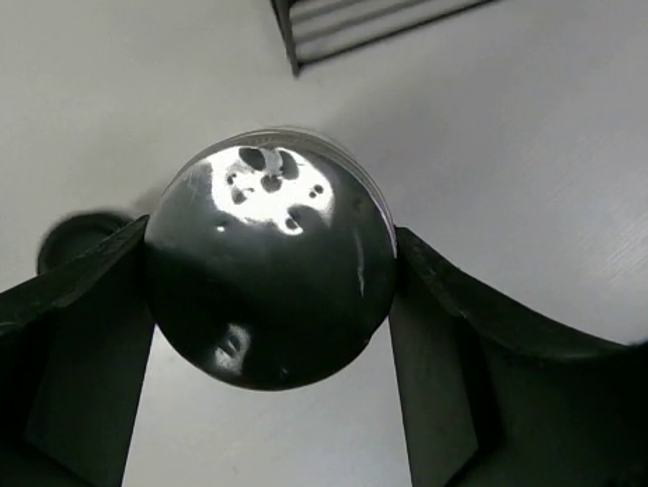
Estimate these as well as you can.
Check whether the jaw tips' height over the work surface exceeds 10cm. yes
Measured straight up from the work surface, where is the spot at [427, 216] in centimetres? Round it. Its height is 0cm.
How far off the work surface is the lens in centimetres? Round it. It's 40cm up.
